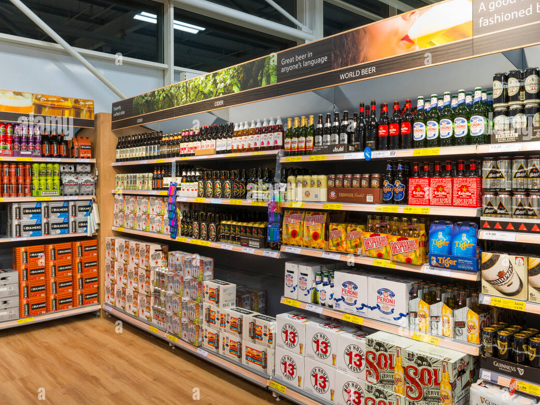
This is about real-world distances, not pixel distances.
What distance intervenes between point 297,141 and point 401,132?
34.5 inches

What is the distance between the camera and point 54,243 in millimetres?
5355

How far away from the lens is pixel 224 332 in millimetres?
3841

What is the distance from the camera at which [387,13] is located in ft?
26.9

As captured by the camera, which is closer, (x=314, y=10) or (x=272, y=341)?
(x=272, y=341)

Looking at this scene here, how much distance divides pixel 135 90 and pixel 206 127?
9.19 feet

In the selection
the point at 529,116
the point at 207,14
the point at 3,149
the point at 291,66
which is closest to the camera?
the point at 529,116

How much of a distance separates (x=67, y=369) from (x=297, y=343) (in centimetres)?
226

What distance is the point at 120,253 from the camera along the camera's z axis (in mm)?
5296

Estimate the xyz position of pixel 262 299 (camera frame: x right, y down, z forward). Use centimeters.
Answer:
(-7, 93, 420)

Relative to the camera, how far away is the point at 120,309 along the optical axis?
532 centimetres

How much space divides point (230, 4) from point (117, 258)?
14.8 ft

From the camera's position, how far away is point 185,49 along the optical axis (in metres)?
7.11

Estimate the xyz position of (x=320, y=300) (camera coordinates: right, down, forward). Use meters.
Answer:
(0.37, 0.72, 3.23)

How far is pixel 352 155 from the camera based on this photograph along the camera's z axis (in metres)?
2.96

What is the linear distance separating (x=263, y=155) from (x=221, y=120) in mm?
1216

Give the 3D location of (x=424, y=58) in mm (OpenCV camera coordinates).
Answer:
(897, -836, 2582)

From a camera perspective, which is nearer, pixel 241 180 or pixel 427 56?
pixel 427 56

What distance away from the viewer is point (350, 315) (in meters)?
3.01

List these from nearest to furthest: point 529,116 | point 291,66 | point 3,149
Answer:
point 529,116 → point 291,66 → point 3,149

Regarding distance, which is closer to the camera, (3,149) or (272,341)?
(272,341)

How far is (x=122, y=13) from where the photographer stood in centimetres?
644

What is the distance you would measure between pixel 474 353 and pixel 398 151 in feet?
4.06
